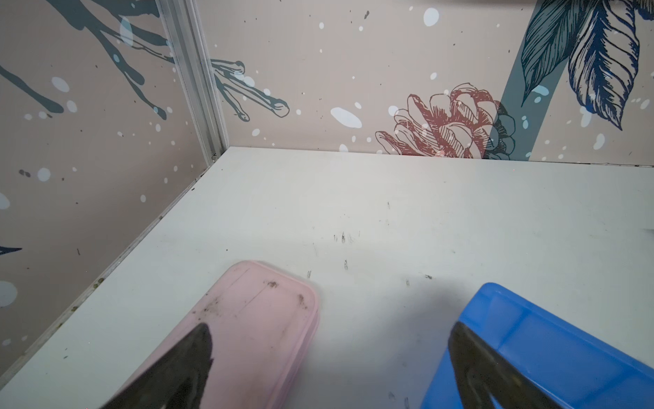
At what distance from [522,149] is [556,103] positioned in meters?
0.09

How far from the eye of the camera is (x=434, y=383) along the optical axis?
0.12 meters

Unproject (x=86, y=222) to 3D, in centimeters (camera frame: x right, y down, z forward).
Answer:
(-28.4, 1.9, 28.0)

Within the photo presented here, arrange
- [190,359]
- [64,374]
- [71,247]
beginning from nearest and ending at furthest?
[190,359] → [64,374] → [71,247]

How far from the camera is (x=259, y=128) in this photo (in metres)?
0.49

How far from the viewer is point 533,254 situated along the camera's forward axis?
262 millimetres

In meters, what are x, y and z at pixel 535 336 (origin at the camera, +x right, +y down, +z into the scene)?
(0.137, 0.081, 0.155)

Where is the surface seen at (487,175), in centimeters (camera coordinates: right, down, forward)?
(26.7, -4.5, 38.8)

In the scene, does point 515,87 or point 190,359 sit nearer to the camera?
point 190,359

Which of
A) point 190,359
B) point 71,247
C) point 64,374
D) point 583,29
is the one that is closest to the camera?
point 190,359

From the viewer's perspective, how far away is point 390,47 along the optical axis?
1.286 ft

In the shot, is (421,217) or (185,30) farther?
(185,30)

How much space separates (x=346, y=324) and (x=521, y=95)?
1.582 feet

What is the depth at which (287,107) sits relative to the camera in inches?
18.08

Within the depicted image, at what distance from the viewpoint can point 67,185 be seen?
258 millimetres

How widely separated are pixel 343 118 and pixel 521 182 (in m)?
0.32

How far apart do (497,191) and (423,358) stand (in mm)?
281

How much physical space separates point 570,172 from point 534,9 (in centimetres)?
25.3

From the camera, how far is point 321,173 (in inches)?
15.42

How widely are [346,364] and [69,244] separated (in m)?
0.32

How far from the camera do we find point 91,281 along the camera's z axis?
291 millimetres

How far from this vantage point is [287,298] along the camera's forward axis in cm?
18.7

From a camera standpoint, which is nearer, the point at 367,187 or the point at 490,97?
the point at 367,187
